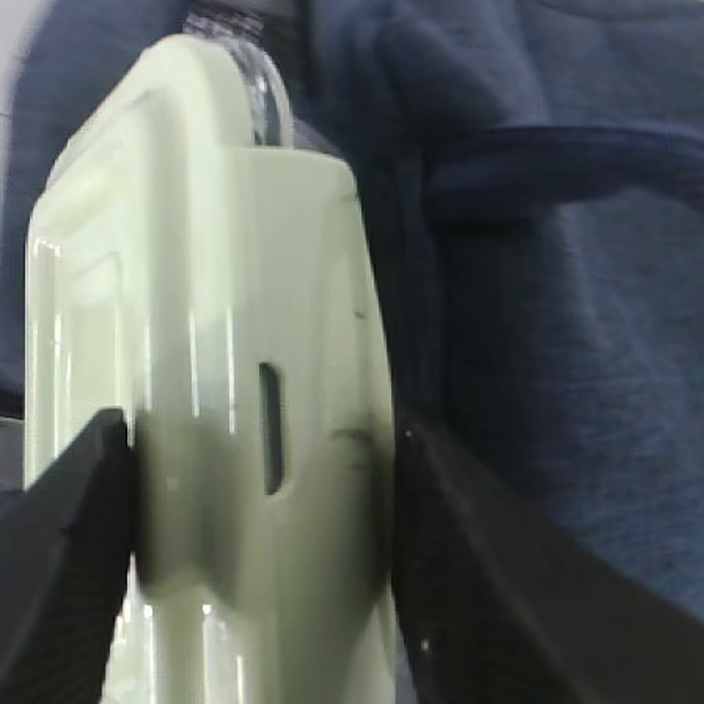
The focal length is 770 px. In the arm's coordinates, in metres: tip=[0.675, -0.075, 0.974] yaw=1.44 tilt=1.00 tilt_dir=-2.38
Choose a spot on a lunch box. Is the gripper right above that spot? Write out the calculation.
Lunch box: at (217, 264)
Going straight down, the gripper lands at: (260, 460)
Offset right in the picture ≈ 0.014 m (measured in the arm's xy plane; from this camera angle, the point appears left of the landing spot)
Offset up in the picture ≈ 0.027 m
Picture right, in the arm's axes = (cos(yaw), sin(yaw)) = (cos(1.44), sin(1.44)) = (0.130, 0.991)
Picture up, in the arm's axes = (-sin(yaw), cos(yaw)) = (-0.991, 0.130)
Move = offset right × picture right + offset up × picture up = 0.014 × (0.130, 0.991) + 0.027 × (-0.991, 0.130) = (-0.025, 0.017) m
Target = tip + move = (0.675, -0.075) + (-0.025, 0.017) = (0.650, -0.058) m
Distance to move = √((-0.025)² + 0.017²) = 0.030 m
Lined up (within 0.02 m)? 0.030 ≥ 0.02, so no
